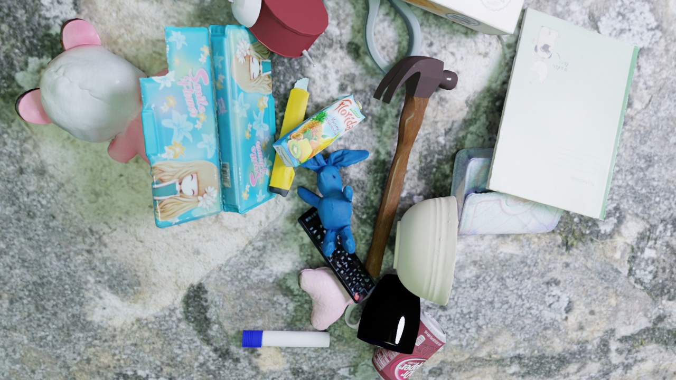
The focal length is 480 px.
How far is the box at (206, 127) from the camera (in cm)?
58.1
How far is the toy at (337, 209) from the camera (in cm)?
65.6
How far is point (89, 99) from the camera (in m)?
0.56
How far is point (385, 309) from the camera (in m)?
0.68
